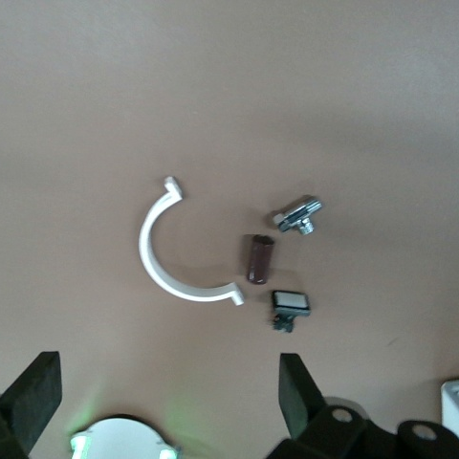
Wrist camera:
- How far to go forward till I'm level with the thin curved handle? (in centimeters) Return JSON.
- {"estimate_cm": 34.7}
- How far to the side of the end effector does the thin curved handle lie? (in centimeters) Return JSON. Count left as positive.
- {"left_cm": 2.3}
